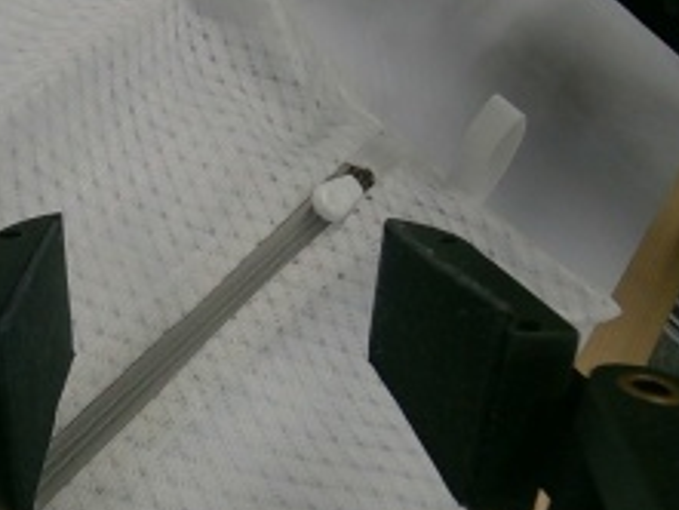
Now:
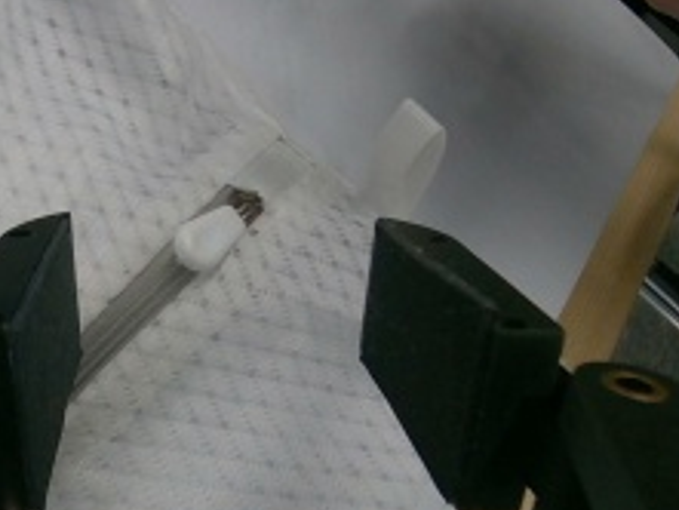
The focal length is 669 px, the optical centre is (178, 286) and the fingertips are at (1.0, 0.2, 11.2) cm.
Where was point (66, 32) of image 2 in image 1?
[216, 43]
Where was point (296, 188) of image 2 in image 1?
[398, 169]
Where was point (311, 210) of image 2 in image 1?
[412, 186]
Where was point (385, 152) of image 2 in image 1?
[468, 146]
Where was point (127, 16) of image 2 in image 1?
[268, 31]
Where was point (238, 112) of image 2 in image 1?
[349, 110]
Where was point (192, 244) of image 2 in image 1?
[327, 198]
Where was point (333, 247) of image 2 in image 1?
[430, 213]
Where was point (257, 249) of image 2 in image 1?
[372, 210]
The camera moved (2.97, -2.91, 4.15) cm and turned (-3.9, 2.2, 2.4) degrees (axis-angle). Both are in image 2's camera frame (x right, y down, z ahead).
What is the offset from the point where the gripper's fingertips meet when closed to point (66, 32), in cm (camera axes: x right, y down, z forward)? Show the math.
In image 1: (216, 43)
Lens distortion: small
With the camera's turn undone = (216, 43) rotated by (3.9, -2.2, -2.4) degrees = (180, -10)
Disparity in x = 180 - 66 = 114 px
Pixels from centre = 180 - 178 = 2 px
Depth = (focal length × move right - pixels from centre × move ahead) / disparity = (669 × 2.97 - 2 × 4.15) / 114 = (1986.93 - 8.3) / 114 = 1978.63 / 114 = 17.4 cm
Right of the camera = (x - centre x) × depth / focal length = (66 - 178) × 17.4 / 669 = -2.9 cm
Down from the camera = (y - centre y) × depth / focal length = (32 - 286) × 17.4 / 669 = -6.6 cm
Offset = (right, down, depth) - fingertips = (-2.9, -6.6, 17.4) - (1.0, 0.2, 11.2) = (-3.9, -6.8, 6.2) cm
Would closing now pinch that exact spot? no
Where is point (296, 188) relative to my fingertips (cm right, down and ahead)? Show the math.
In image 1: (398, 169)
Lens distortion: small
With the camera's turn undone = (398, 169) rotated by (3.9, -2.2, -2.4) degrees = (367, 114)
Disparity in y = 114 - 188 = -74 px
Pixels from centre = 114 - 286 = -172 px
Depth = (focal length × move down - pixels from centre × move ahead) / disparity = (669 × (-2.91) - (-172) × 4.15) / (-74) = (-1946.79 - (-713.8)) / (-74) = -1232.99 / (-74) = 16.7 cm
Right of the camera = (x - centre x) × depth / focal length = (296 - 178) × 16.7 / 669 = 2.9 cm
Down from the camera = (y - centre y) × depth / focal length = (188 - 286) × 16.7 / 669 = -2.4 cm
Offset = (right, down, depth) - fingertips = (2.9, -2.4, 16.7) - (1.0, 0.2, 11.2) = (1.9, -2.6, 5.5) cm
Would closing now pinch that exact spot? no
